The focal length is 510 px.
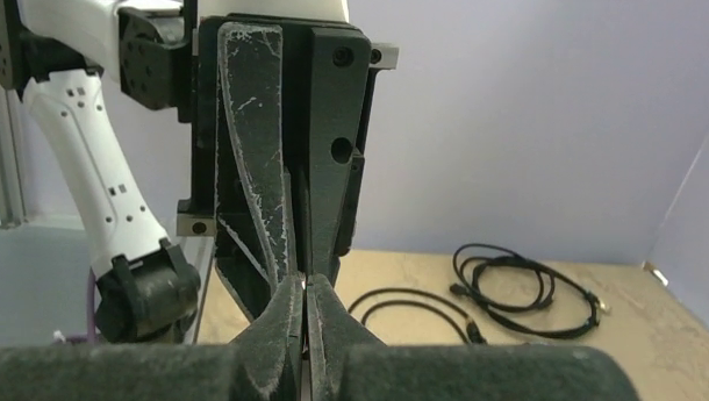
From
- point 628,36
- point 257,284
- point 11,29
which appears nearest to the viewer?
point 257,284

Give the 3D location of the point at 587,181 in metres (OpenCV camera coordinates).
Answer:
(0.370, -0.031, 0.836)

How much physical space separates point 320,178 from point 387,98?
1.862ft

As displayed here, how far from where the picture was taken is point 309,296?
0.360ft

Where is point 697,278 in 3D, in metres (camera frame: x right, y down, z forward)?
(0.529, 0.119, 0.827)

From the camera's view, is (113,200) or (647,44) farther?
(647,44)

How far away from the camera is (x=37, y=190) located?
2.347 feet

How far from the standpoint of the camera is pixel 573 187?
838mm

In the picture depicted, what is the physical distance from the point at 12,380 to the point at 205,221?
0.615ft

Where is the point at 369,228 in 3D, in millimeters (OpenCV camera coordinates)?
(21, 44, 819)

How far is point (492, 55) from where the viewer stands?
0.713 metres

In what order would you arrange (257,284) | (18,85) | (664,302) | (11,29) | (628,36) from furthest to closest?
(664,302), (628,36), (18,85), (11,29), (257,284)

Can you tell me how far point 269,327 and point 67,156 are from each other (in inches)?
17.06

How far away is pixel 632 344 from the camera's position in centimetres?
71.1

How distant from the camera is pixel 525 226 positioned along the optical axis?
0.859 metres

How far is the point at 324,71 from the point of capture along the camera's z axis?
17.3 cm

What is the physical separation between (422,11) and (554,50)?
20.3cm

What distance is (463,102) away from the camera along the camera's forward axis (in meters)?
0.741

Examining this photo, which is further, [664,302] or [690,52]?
[664,302]

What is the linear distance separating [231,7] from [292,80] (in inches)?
1.43

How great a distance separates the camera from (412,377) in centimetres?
3.4

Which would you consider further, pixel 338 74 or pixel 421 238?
pixel 421 238

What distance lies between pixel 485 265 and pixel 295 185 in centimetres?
67.5
